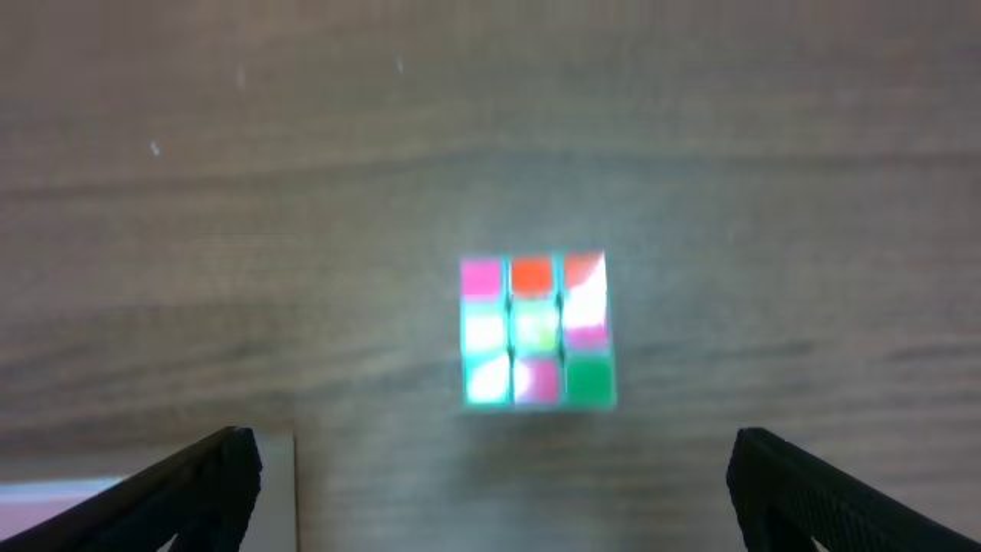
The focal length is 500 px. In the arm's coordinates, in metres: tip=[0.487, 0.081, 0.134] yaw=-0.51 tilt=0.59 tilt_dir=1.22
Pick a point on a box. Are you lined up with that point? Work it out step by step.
Box: at (278, 499)
Where the gripper would land: (512, 406)
Error right in the image ≈ -0.116 m
Error up in the image ≈ -0.051 m
Image right, in the arm's axes = (cos(yaw), sin(yaw)) = (cos(-0.51), sin(-0.51)) = (0.873, -0.488)
Image up, in the arm's axes = (-sin(yaw), cos(yaw)) = (0.488, 0.873)
Move = error right * image right + error up * image up = -0.116 * (0.873, -0.488) + (-0.051) * (0.488, 0.873) = (-0.126, 0.012) m
Target = tip + move = (0.487, 0.081) + (-0.126, 0.012) = (0.361, 0.093) m
Length of the move = sqrt((-0.126)^2 + 0.012^2) = 0.127 m
Lined up (within 0.02 m)? 0.127 >= 0.02, so no
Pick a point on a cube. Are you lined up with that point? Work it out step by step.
Cube: at (537, 333)
Where the gripper would land: (512, 406)
Error right in the image ≈ 0.009 m
Error up in the image ≈ 0.027 m
Image right, in the arm's axes = (cos(yaw), sin(yaw)) = (cos(-0.51), sin(-0.51)) = (0.873, -0.488)
Image up, in the arm's axes = (-sin(yaw), cos(yaw)) = (0.488, 0.873)
Move = error right * image right + error up * image up = 0.009 * (0.873, -0.488) + 0.027 * (0.488, 0.873) = (0.021, 0.019) m
Target = tip + move = (0.487, 0.081) + (0.021, 0.019) = (0.508, 0.100) m
Length of the move = sqrt(0.021^2 + 0.019^2) = 0.028 m
Lined up (within 0.02 m)? 0.028 >= 0.02, so no
